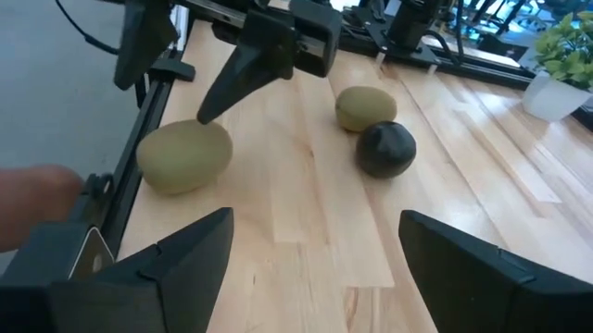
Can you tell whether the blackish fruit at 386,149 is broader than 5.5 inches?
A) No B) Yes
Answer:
A
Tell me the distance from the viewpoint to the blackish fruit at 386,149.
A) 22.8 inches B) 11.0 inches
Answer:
B
